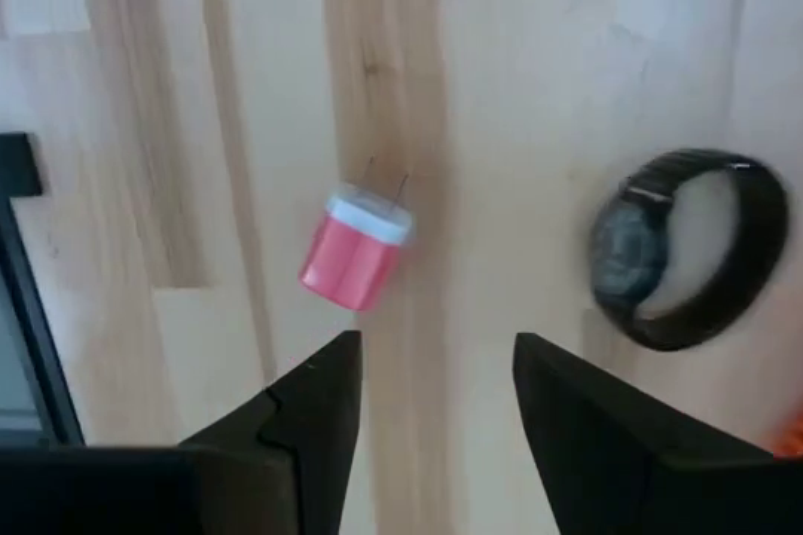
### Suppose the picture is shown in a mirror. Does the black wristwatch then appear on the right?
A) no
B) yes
A)

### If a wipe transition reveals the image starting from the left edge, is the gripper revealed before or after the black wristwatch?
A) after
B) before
B)

